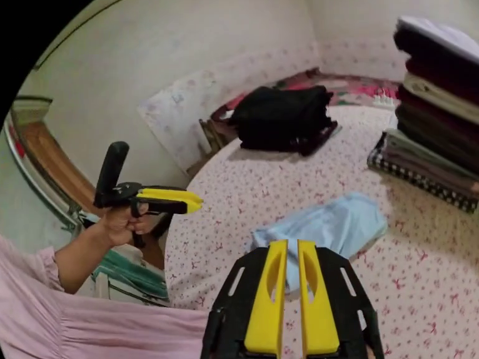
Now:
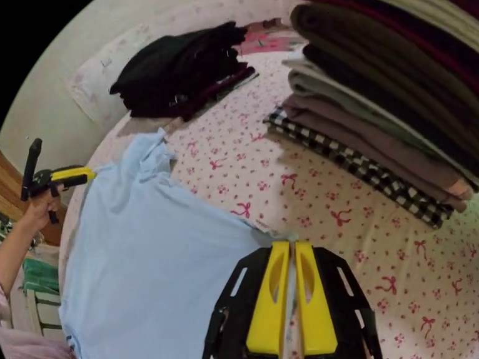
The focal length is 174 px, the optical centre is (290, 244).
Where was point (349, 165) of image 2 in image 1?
[419, 184]
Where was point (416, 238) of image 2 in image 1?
[461, 219]
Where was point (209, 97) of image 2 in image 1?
[319, 141]
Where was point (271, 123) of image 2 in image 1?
[372, 162]
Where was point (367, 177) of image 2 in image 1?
[429, 189]
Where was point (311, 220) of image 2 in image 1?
[407, 211]
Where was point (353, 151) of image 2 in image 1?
[421, 175]
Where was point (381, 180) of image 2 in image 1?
[436, 190]
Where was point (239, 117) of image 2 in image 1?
[345, 157]
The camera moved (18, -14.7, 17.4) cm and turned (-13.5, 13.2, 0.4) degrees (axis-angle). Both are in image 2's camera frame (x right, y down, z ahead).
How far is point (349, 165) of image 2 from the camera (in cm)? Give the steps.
In image 1: (419, 184)
Lens distortion: too large to triangulate
Estimated depth ≈ 25.3 cm
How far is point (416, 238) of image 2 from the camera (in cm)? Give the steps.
In image 1: (461, 219)
Lens distortion: too large to triangulate
Estimated depth ≈ 22.8 cm
